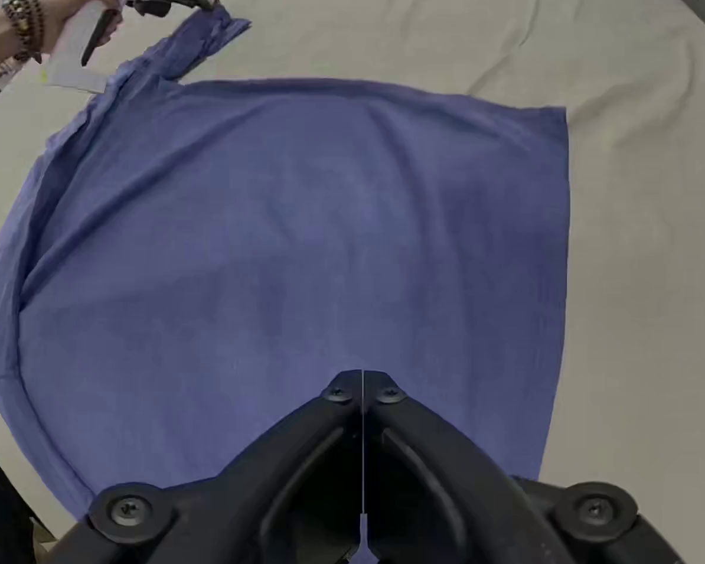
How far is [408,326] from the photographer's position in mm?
182

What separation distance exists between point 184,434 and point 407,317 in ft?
0.484

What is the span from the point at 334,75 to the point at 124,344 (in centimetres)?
28.5

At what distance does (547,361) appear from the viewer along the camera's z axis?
16.3 centimetres

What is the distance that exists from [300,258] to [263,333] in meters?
0.050

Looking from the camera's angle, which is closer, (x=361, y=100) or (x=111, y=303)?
(x=111, y=303)

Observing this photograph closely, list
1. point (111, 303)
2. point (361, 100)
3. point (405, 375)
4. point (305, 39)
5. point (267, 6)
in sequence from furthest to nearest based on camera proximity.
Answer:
point (267, 6) → point (305, 39) → point (361, 100) → point (111, 303) → point (405, 375)

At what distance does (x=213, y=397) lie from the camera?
17.9 cm

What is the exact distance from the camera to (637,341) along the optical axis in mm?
155

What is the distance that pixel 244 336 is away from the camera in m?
0.191

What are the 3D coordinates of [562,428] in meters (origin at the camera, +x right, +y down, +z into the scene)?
(0.110, 0.083, 0.149)

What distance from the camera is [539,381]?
0.526 ft

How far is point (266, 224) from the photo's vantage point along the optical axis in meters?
0.217

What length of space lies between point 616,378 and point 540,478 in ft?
0.233

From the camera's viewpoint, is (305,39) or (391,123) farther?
(305,39)

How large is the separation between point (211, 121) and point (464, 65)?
0.246 m

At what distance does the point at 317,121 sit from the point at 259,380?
0.198m

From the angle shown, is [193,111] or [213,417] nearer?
[213,417]

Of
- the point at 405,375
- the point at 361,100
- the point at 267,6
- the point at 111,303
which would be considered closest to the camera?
the point at 405,375

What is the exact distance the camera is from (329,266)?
0.200 m

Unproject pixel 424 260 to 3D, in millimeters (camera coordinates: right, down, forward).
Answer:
(42, -12, 194)

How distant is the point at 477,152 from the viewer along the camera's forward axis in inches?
8.54

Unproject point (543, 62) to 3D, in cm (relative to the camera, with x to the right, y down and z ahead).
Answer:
(19.4, -21.2, 24.9)
